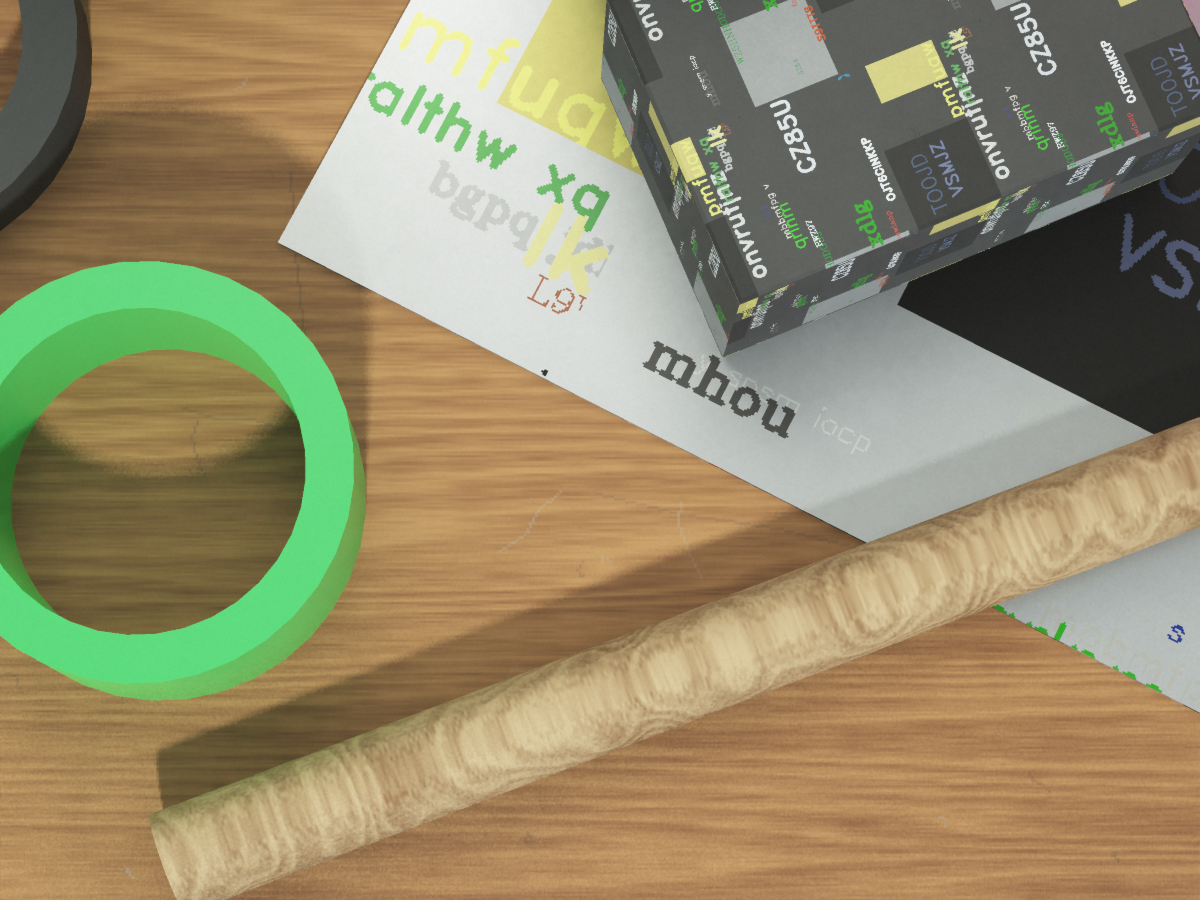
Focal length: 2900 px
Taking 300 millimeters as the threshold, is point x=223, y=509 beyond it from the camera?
yes
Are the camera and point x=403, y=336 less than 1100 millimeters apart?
yes
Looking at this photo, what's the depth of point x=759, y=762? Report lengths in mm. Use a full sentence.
From the viewpoint of this photo, point x=759, y=762 is 704 millimeters away.
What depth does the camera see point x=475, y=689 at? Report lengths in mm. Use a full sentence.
From the look of it, point x=475, y=689 is 706 millimeters from the camera.
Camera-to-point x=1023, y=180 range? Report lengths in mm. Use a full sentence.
In camera coordinates, point x=1023, y=180 has a depth of 662 millimeters.
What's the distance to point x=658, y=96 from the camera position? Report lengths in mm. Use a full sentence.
The camera sees point x=658, y=96 at a depth of 664 millimeters.
